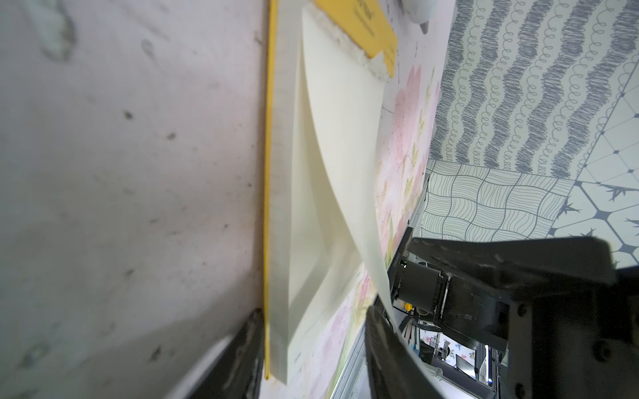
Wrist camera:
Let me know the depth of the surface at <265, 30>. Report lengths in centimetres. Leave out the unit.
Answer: 6.7
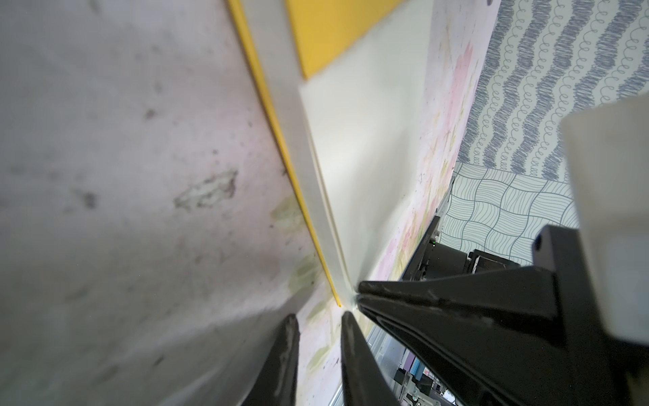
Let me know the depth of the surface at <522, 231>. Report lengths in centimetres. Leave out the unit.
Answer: 57.2
